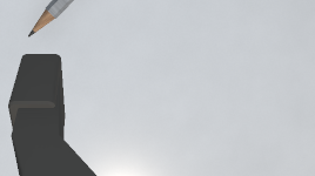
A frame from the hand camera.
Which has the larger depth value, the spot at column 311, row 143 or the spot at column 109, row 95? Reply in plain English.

The spot at column 311, row 143, I'd say.

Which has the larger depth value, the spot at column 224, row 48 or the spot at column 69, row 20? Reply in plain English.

The spot at column 224, row 48, I'd say.

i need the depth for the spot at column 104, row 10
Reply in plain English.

7.1 inches.

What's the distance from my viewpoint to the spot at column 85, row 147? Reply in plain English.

Roughly 7.7 inches.

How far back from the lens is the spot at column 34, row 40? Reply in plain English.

About 6.8 inches.

